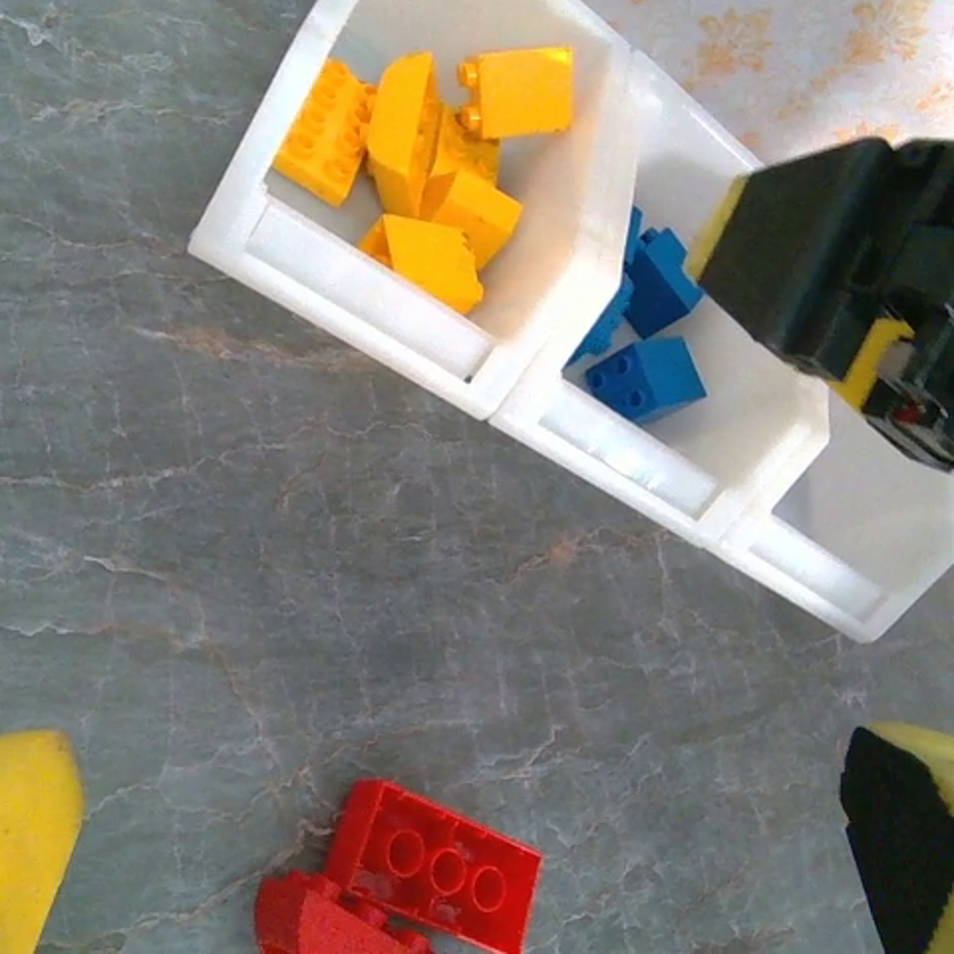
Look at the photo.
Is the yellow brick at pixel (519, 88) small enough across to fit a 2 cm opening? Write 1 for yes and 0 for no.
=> 0
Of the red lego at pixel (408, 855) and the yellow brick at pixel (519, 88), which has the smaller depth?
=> The red lego.
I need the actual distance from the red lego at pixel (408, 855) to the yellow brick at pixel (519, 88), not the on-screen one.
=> About 28.7 cm.
